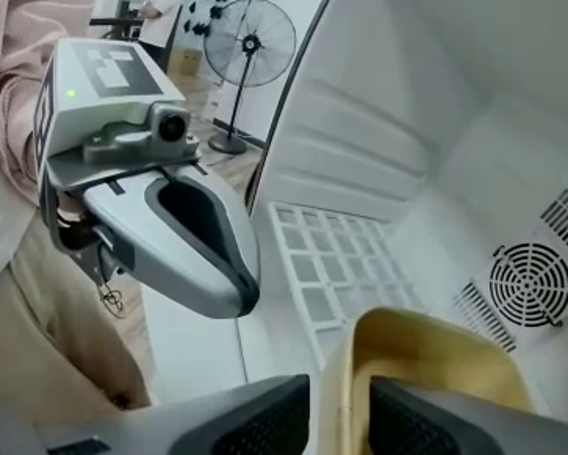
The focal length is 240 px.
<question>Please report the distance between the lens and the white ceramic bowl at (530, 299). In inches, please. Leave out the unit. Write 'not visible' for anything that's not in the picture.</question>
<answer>not visible</answer>
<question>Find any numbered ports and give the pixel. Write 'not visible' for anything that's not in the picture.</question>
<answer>not visible</answer>
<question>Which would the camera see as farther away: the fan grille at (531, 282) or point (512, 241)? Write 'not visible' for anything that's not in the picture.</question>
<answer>point (512, 241)</answer>
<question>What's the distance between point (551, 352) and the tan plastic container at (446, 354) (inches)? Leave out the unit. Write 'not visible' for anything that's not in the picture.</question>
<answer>5.3</answer>
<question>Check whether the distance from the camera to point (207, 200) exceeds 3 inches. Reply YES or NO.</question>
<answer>YES</answer>
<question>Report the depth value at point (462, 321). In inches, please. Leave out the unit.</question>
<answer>8.1</answer>
